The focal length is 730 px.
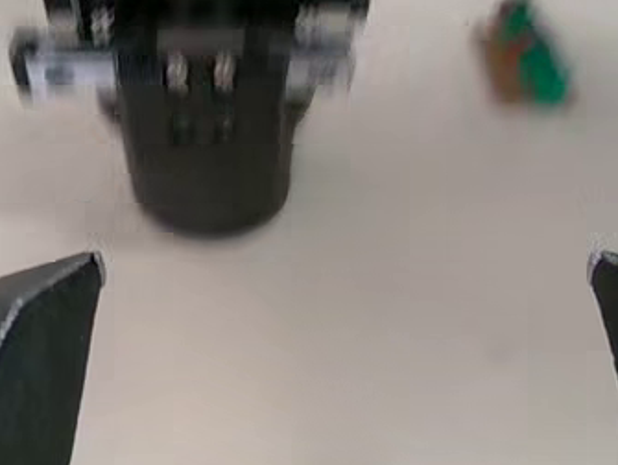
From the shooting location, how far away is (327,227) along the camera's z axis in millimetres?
206

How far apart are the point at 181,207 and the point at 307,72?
5.4 cm

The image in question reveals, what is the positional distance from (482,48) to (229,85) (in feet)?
0.439

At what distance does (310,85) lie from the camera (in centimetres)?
16.2

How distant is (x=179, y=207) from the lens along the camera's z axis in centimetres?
19.1

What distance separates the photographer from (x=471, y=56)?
10.07 inches

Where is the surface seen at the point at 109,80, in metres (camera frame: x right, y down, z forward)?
(-0.043, -0.033, 0.154)

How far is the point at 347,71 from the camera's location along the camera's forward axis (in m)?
0.160

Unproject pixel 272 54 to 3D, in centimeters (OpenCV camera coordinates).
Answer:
(-0.8, -3.8, 15.2)

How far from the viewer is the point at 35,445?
76 millimetres

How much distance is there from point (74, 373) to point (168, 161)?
9.4 cm

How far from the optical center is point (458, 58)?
25.5 centimetres

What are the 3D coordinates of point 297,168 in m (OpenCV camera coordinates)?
(-0.004, -0.019, 0.219)

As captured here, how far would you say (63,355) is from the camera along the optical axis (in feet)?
0.280

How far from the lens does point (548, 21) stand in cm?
27.0
